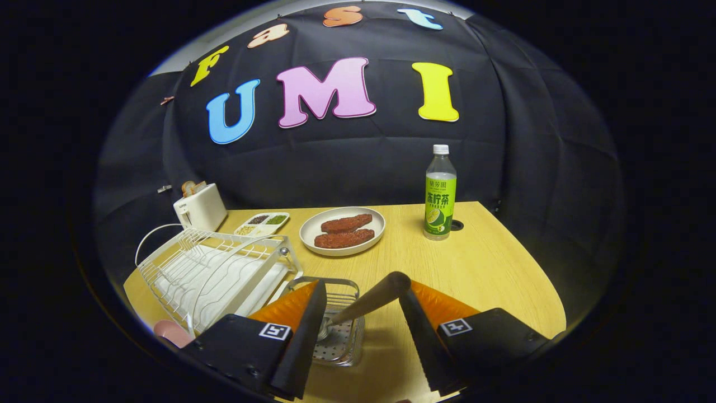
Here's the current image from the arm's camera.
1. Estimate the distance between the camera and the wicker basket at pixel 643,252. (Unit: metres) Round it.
Wicker basket not visible
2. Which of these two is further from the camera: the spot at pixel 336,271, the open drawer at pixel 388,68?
No open drawer in this image
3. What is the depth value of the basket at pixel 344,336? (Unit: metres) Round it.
Around 0.16 m
